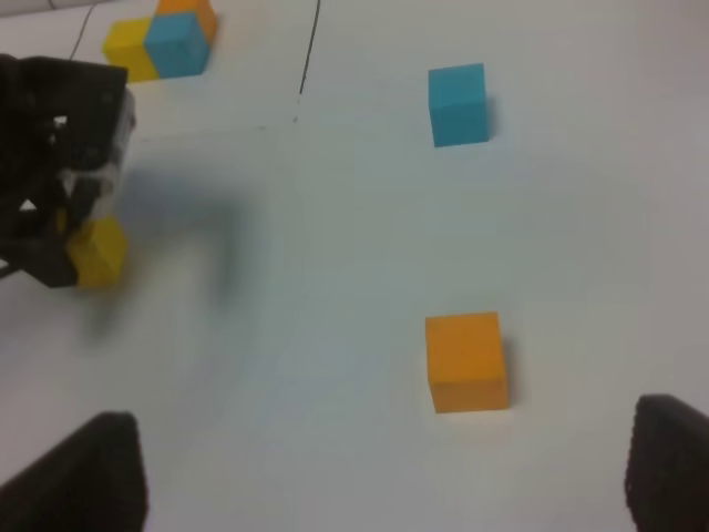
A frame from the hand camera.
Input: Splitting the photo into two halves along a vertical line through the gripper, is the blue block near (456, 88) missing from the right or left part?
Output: left
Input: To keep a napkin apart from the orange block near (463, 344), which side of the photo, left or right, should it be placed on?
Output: left
